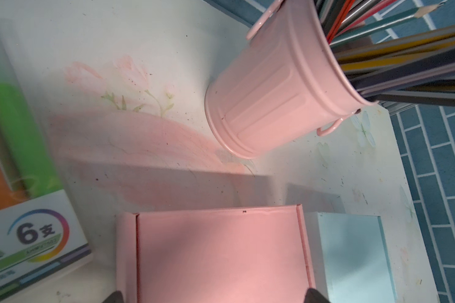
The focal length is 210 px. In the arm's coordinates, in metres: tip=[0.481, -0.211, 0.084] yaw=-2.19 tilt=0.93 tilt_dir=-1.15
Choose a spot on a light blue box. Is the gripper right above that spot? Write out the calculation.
Light blue box: at (352, 272)
Where the gripper would land: (182, 290)
Error right in the image: about 0.202 m
Error up in the image: about -0.004 m
Image right, in the arm's axes = (cos(yaw), sin(yaw)) = (cos(-2.19), sin(-2.19)) = (-0.580, -0.814)
Image up, in the arm's axes = (-sin(yaw), cos(yaw)) = (0.814, -0.580)
Move = error right * image right + error up * image up = 0.202 * (-0.580, -0.814) + (-0.004) * (0.814, -0.580) = (-0.120, -0.162) m
New position = tip + move = (0.481, -0.211) + (-0.120, -0.162) = (0.361, -0.373) m
Distance to move = sqrt((-0.120)^2 + (-0.162)^2) = 0.202 m
Lined up (within 0.02 m)? 0.202 >= 0.02, so no
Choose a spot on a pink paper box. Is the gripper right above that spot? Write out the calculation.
Pink paper box: at (215, 278)
Where the gripper would land: (182, 290)
Error right in the image: about 0.023 m
Error up in the image: about 0.004 m
Image right, in the arm's axes = (cos(yaw), sin(yaw)) = (cos(-2.19), sin(-2.19)) = (-0.580, -0.814)
Image up, in the arm's axes = (-sin(yaw), cos(yaw)) = (0.814, -0.580)
Move = error right * image right + error up * image up = 0.023 * (-0.580, -0.814) + 0.004 * (0.814, -0.580) = (-0.010, -0.021) m
New position = tip + move = (0.481, -0.211) + (-0.010, -0.021) = (0.471, -0.232) m
Distance to move = sqrt((-0.010)^2 + (-0.021)^2) = 0.023 m
Lined up (within 0.02 m)? 0.023 >= 0.02, so no
